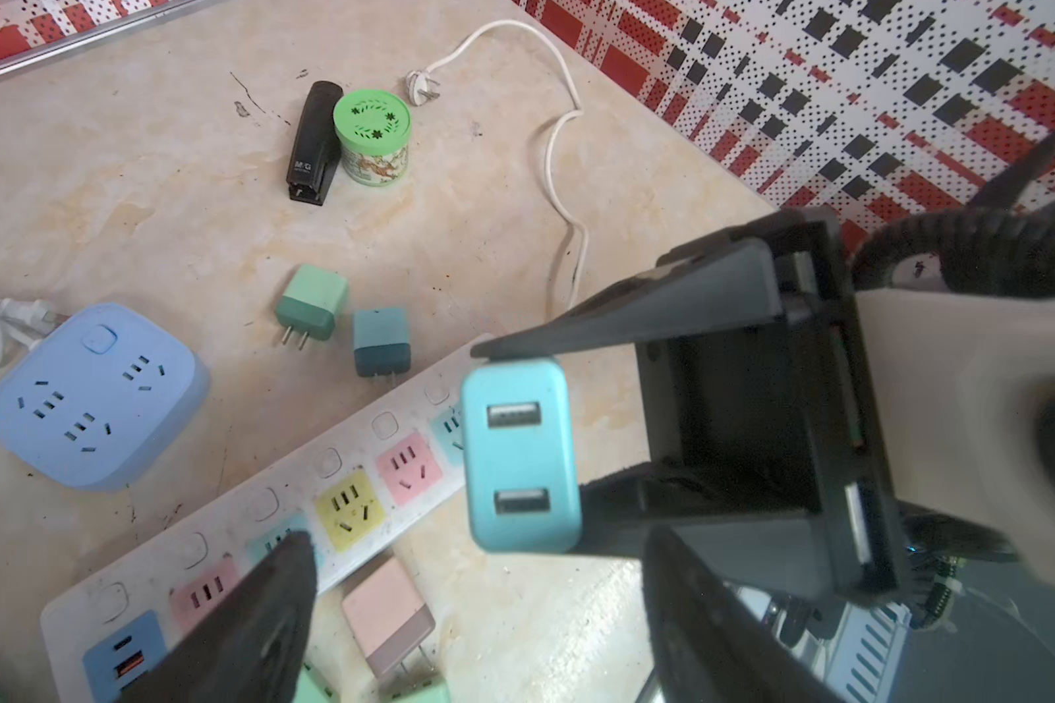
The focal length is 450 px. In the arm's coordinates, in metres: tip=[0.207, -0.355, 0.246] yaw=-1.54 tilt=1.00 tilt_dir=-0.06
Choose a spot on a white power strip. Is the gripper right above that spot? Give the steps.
White power strip: pixel (371, 476)
Spot straight below the gripper: (422, 573)
Error right in the image ≈ -0.037 m
Error up in the image ≈ 0.051 m
Image right, in the arm's axes = (cos(yaw), sin(yaw)) = (cos(-1.54), sin(-1.54)) = (0.031, -1.000)
Image up, in the arm's axes = (-sin(yaw), cos(yaw)) = (1.000, 0.031)
Move = error right * image right + error up * image up = -0.037 * (0.031, -1.000) + 0.051 * (1.000, 0.031) = (0.050, 0.039) m
Goal = tip + move = (0.207, -0.355) + (0.050, 0.039) = (0.257, -0.316) m
Distance to move = sqrt(0.050^2 + 0.039^2) = 0.063 m
Lined up (within 0.02 m)? 0.063 >= 0.02, so no
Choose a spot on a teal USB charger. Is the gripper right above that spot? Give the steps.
Teal USB charger: pixel (516, 402)
Spot straight below the gripper: (422, 573)
Error right in the image ≈ 0.008 m
Error up in the image ≈ 0.029 m
Image right, in the arm's axes = (cos(yaw), sin(yaw)) = (cos(-1.54), sin(-1.54)) = (0.031, -1.000)
Image up, in the arm's axes = (-sin(yaw), cos(yaw)) = (1.000, 0.031)
Move = error right * image right + error up * image up = 0.008 * (0.031, -1.000) + 0.029 * (1.000, 0.031) = (0.029, -0.007) m
Goal = tip + move = (0.207, -0.355) + (0.029, -0.007) = (0.236, -0.362) m
Distance to move = sqrt(0.029^2 + (-0.007)^2) = 0.030 m
Lined up (within 0.02 m)? 0.030 >= 0.02, so no
